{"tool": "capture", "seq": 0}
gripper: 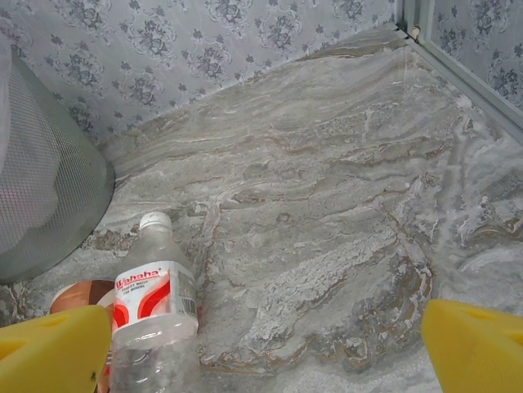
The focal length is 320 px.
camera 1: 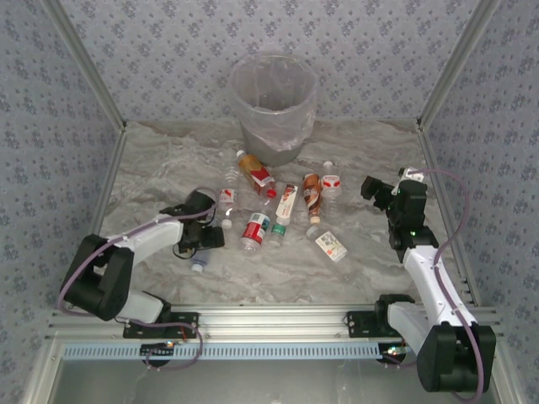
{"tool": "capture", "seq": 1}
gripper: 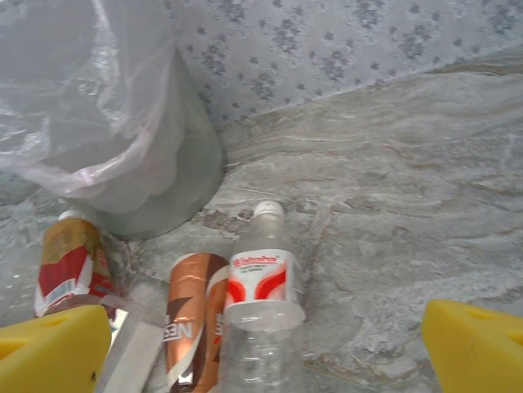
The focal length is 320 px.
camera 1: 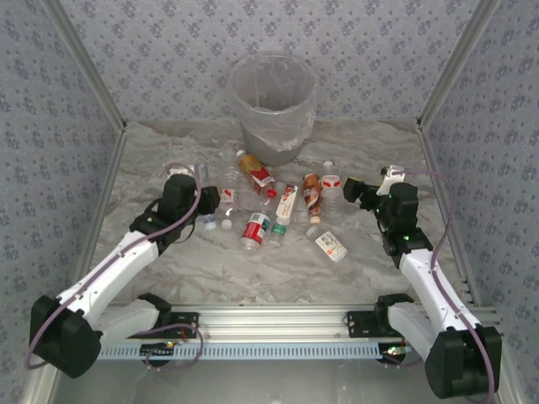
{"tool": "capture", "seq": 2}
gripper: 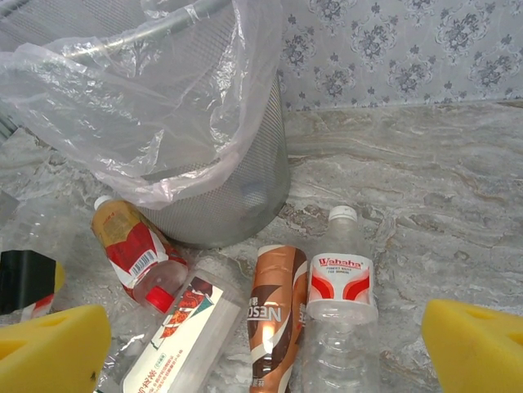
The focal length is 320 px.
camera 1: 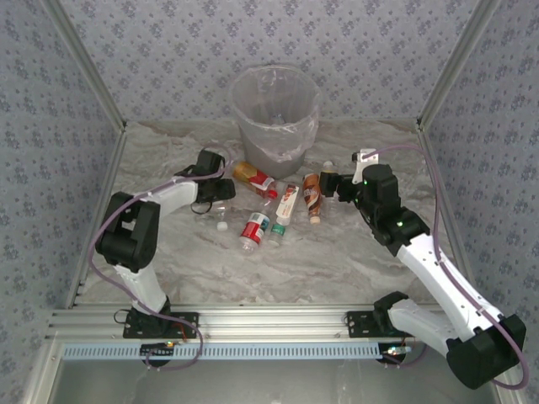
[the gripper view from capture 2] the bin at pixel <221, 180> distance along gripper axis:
184 millimeters
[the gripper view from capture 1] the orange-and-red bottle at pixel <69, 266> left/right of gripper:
left
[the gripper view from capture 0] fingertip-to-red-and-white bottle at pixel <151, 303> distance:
180 millimeters
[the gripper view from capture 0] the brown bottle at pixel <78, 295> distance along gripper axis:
136 millimeters
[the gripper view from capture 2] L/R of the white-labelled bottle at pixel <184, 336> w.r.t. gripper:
left
